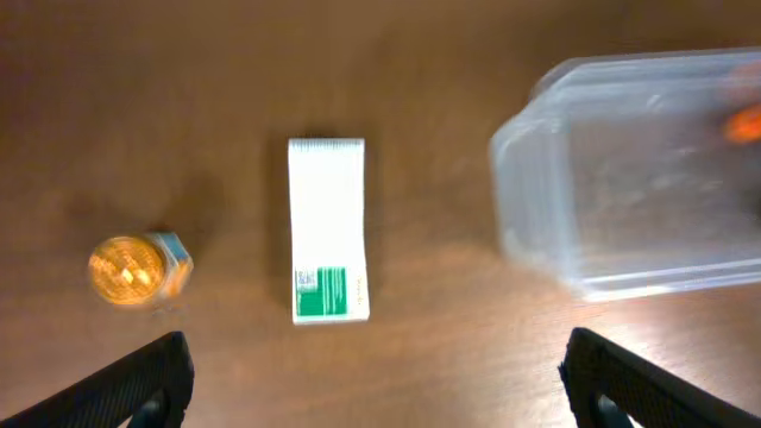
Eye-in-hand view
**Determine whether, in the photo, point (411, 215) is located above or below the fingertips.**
above

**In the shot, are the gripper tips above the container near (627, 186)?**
no

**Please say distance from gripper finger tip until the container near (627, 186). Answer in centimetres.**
30.7 centimetres

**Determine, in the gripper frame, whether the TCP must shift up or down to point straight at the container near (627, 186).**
down

